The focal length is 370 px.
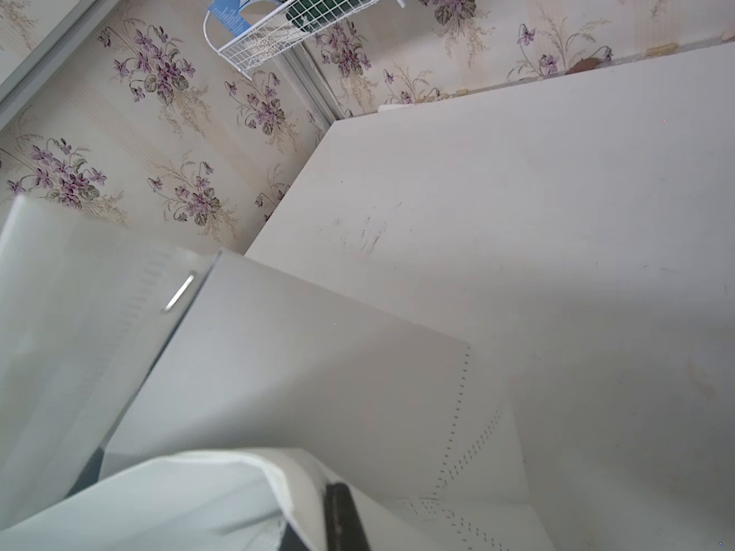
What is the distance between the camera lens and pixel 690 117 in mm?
378

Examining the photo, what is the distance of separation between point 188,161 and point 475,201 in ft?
1.598

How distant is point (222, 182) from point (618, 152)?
0.587 metres

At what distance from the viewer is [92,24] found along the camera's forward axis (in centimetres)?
48.5

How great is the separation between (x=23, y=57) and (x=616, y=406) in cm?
75.1

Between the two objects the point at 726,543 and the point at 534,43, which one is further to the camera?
the point at 534,43

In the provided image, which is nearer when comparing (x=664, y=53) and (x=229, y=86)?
(x=664, y=53)

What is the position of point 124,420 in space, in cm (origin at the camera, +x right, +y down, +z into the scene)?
(-7.3, 4.0, 10.1)

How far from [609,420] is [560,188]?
0.707 ft

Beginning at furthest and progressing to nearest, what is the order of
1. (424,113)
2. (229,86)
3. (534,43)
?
(229,86) > (424,113) > (534,43)

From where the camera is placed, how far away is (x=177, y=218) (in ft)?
2.079

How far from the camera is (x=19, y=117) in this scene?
462 millimetres

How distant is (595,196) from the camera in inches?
14.86

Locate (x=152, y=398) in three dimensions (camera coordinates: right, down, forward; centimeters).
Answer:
(-6.5, 3.5, 10.4)

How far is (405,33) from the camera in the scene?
603mm

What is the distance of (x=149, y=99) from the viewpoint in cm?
57.7

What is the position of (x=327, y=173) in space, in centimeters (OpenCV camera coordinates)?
(-7.6, -17.0, 67.6)

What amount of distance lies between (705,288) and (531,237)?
127 mm

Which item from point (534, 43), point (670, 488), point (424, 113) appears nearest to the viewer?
point (670, 488)

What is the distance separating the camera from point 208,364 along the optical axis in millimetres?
112

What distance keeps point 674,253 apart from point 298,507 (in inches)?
13.53

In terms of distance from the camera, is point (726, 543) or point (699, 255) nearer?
point (726, 543)

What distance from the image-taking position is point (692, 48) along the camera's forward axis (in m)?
0.440
